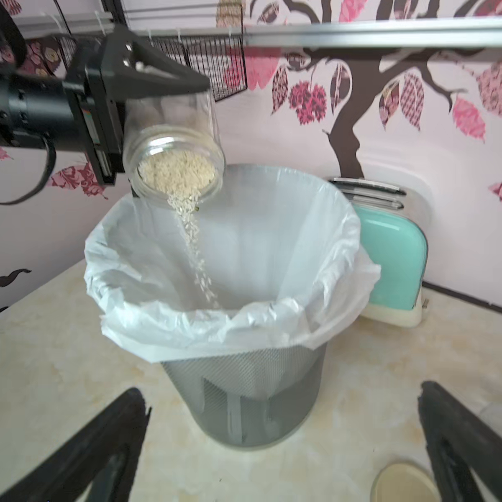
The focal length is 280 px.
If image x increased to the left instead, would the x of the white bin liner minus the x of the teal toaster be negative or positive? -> positive
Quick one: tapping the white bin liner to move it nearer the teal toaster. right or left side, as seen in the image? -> left
